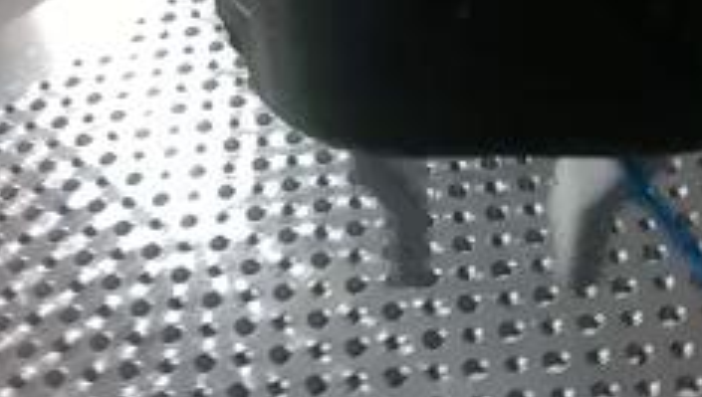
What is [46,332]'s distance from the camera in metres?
0.360

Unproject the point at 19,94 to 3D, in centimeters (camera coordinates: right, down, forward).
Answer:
(-16.1, -5.1, 46.4)

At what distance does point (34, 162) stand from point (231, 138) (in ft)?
0.300

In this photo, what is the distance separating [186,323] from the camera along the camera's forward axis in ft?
1.148

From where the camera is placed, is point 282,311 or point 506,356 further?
point 282,311

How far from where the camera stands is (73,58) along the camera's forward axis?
47.6 centimetres

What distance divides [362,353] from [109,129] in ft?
0.581

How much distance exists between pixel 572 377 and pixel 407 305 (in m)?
0.067

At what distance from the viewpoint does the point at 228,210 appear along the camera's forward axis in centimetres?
38.5

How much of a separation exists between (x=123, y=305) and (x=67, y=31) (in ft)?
0.628

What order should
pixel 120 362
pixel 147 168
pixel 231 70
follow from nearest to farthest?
pixel 120 362
pixel 147 168
pixel 231 70

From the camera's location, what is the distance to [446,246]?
34.9cm

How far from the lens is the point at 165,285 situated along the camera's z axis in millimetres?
365

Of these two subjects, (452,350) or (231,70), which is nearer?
(452,350)

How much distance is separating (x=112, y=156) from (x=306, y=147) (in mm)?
90

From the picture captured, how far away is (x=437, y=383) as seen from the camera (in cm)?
31.0

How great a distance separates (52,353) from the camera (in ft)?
1.158

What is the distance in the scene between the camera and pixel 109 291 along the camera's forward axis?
36.8 centimetres

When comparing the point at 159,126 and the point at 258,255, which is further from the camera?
the point at 159,126

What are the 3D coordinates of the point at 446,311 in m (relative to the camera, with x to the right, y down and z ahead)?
(0.035, 0.042, 0.330)

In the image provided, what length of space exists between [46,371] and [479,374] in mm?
162

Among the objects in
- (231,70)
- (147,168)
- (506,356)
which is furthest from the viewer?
(231,70)

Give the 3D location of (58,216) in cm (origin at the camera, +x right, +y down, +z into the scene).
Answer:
(-12.5, 0.8, 40.2)
